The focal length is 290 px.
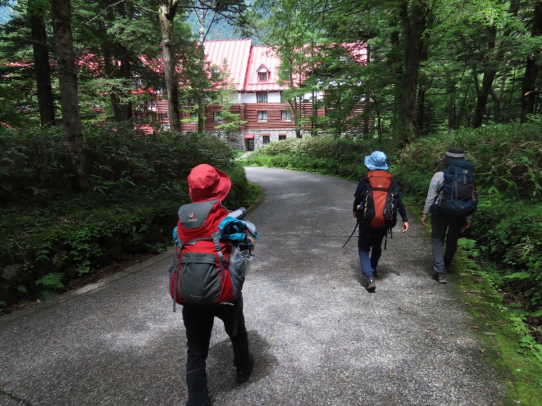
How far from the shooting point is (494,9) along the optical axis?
905cm

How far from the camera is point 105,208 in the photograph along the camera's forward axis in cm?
555

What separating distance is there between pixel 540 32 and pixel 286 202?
40.5 feet

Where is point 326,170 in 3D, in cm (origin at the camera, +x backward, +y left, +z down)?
(-1884, -360, -214)

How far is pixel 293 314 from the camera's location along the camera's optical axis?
11.5 feet

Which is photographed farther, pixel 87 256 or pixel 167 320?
pixel 87 256

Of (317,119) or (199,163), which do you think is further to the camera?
(317,119)

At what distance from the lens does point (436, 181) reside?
4043 mm

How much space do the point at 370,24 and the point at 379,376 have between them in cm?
1514

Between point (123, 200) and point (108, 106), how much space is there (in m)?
12.9

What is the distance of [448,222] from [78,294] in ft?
17.7

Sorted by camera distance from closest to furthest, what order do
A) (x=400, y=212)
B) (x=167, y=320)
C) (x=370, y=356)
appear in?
(x=370, y=356) → (x=167, y=320) → (x=400, y=212)

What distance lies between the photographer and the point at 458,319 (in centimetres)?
331

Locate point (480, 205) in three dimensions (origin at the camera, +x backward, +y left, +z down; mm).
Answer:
(-5262, -3808, 43)

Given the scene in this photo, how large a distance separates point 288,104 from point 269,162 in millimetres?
16019

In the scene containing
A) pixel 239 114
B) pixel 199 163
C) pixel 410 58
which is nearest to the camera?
pixel 199 163

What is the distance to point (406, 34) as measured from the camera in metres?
11.8

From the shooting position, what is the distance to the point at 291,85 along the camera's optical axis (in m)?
30.3

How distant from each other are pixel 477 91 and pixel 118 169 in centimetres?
1935

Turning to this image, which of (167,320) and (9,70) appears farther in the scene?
(9,70)

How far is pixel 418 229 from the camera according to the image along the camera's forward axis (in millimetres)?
6559

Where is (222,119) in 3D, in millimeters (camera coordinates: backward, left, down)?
(-38562, 6468, -11173)

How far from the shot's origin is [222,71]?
3406 cm
